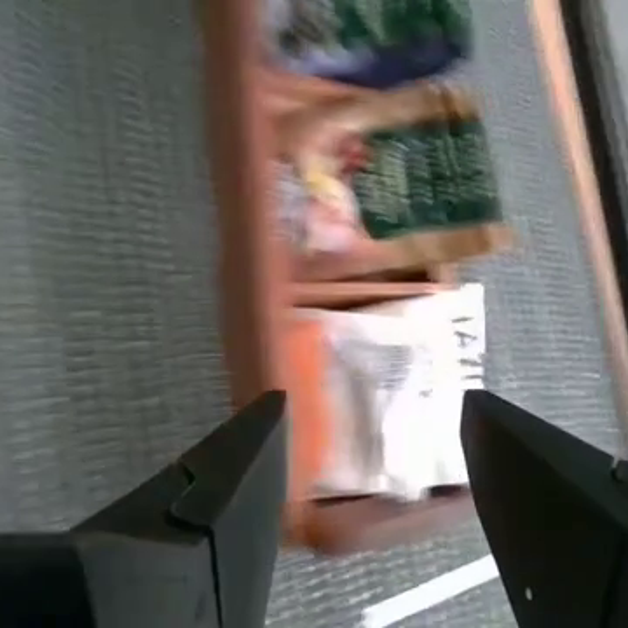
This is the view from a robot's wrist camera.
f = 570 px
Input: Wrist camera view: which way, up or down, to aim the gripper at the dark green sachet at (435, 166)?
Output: up
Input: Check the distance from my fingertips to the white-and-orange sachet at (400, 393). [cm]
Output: 9.7
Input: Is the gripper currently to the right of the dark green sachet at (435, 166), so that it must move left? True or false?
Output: false
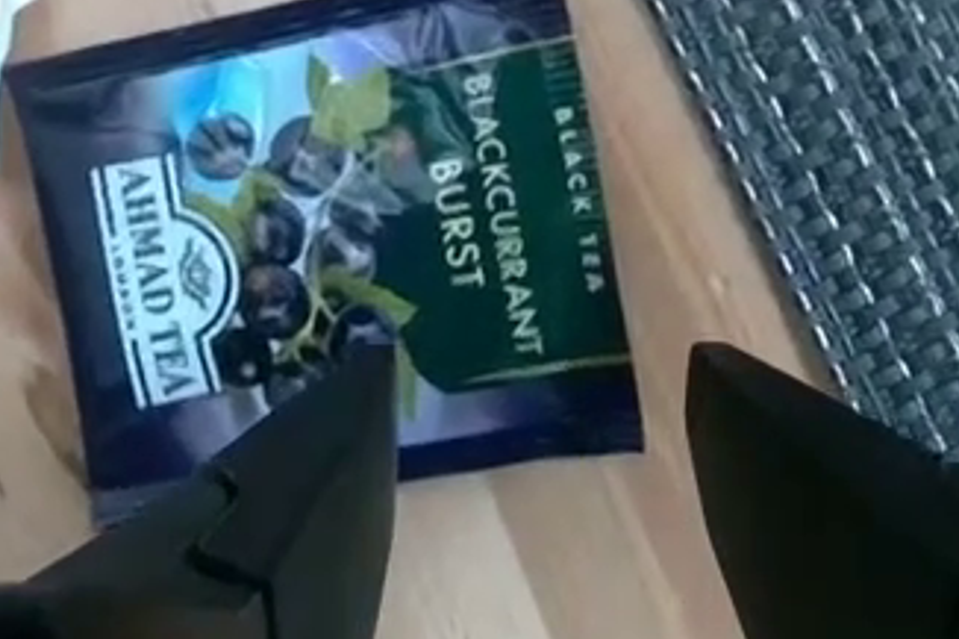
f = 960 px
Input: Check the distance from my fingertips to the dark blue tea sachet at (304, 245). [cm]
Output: 3.8
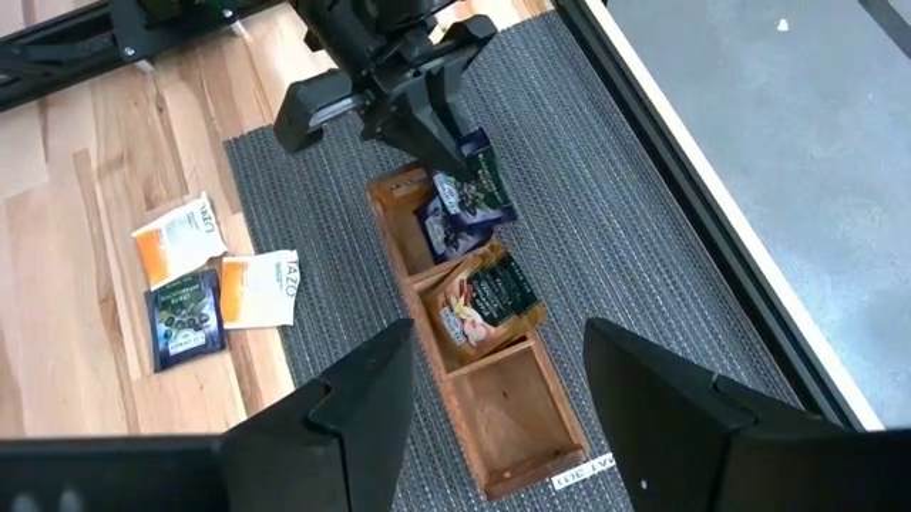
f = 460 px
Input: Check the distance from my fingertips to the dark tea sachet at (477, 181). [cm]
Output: 24.0
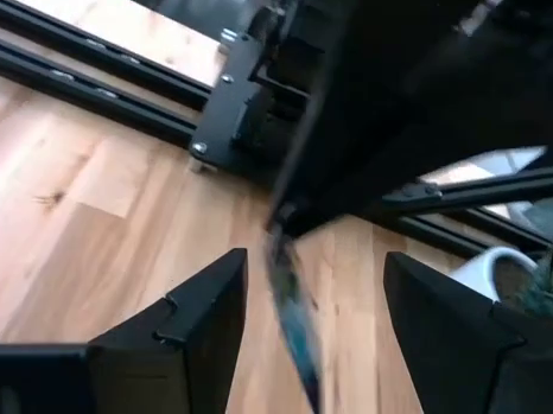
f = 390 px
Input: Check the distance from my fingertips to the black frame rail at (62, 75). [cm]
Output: 30.9
